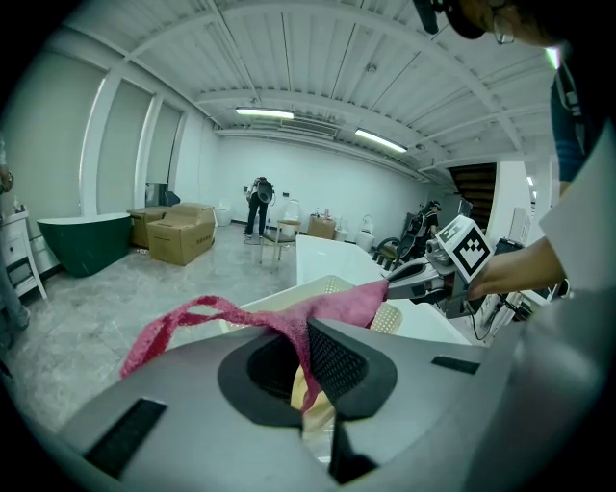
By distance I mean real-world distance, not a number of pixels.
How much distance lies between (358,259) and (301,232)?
3.157m

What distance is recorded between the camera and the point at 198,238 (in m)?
1.773

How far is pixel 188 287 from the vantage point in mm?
1212

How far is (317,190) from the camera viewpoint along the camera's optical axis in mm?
4104

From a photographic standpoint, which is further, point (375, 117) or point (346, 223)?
point (346, 223)

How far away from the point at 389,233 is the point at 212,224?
195.88 inches

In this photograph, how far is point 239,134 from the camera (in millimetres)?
3214

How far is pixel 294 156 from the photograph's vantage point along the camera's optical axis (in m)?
3.788

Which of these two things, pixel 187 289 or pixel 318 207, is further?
pixel 318 207

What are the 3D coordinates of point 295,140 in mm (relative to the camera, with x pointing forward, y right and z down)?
(3575, -291, -2989)

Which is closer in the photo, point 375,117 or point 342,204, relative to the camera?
point 375,117

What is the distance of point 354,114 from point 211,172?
405.2cm

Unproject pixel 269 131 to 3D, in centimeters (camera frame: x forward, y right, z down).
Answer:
(316.8, -95.2, -302.9)

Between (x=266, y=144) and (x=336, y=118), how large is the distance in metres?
2.115

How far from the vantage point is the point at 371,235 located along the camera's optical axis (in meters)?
4.222

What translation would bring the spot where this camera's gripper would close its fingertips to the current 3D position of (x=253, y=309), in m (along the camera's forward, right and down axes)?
(0.190, -0.126, 0.091)

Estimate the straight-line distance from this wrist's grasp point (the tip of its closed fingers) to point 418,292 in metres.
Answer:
0.198

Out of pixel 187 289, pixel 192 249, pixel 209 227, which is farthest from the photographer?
pixel 209 227

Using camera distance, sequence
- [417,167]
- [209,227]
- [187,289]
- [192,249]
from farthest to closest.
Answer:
1. [417,167]
2. [209,227]
3. [192,249]
4. [187,289]

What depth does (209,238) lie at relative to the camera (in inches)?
81.96

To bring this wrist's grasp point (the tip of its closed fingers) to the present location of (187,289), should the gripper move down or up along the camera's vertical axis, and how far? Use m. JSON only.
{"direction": "down", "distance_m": 0.389}

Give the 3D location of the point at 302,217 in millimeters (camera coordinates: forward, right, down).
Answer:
(4335, -108, -860)

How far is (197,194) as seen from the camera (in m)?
3.288

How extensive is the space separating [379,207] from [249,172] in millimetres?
4151

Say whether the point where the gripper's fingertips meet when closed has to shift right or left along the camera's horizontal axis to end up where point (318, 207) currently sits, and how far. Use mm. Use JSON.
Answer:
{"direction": "right", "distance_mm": 346}

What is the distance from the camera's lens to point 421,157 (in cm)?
288.6

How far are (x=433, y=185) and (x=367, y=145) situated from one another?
2.867 m
